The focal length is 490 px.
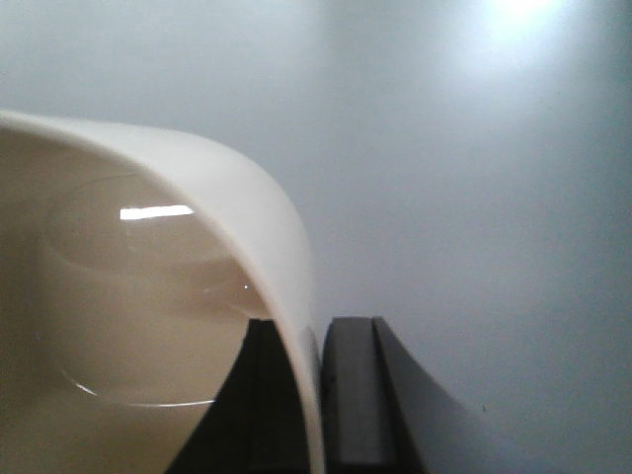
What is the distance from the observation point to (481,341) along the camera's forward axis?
3.483 ft

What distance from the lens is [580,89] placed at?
1.297 meters

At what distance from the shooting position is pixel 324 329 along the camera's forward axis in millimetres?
296

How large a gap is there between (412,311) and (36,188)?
3.405ft

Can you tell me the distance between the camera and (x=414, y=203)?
47.03 inches

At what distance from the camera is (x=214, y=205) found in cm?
17.9

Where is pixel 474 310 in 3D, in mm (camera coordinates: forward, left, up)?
(1094, -354, -200)

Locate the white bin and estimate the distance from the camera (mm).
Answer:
[197,187], 209 mm

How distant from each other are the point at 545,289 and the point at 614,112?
51.7 centimetres

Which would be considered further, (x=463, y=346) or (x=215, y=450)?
(x=463, y=346)

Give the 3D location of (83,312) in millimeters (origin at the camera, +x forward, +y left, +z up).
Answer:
(168, 79, -31)

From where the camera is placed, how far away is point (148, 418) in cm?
16.8

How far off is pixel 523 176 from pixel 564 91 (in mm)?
294

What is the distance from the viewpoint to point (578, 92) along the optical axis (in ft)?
4.252

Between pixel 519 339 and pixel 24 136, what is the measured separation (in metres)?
1.066

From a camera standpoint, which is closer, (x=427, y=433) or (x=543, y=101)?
(x=427, y=433)

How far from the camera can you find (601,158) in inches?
46.99

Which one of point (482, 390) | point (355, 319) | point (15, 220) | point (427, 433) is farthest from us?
point (482, 390)
